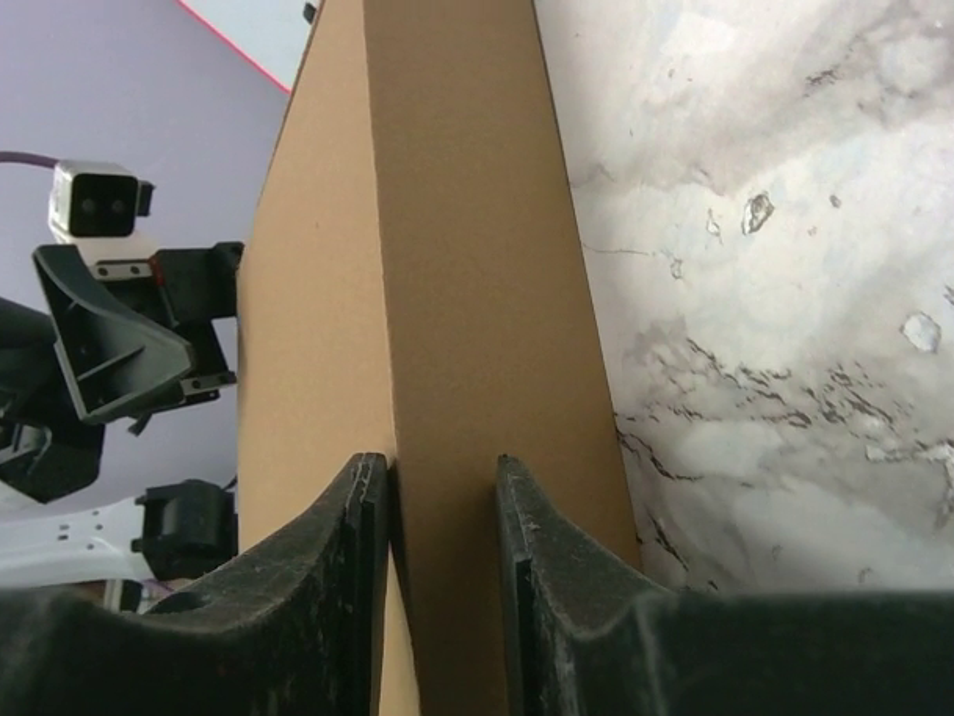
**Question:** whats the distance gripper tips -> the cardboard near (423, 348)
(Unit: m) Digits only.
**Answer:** 0.027

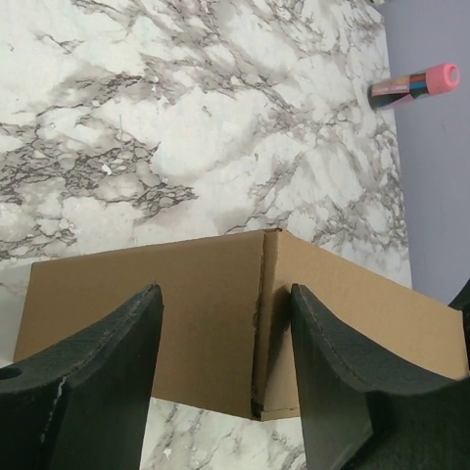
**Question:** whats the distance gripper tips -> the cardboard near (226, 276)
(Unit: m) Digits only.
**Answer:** 0.010

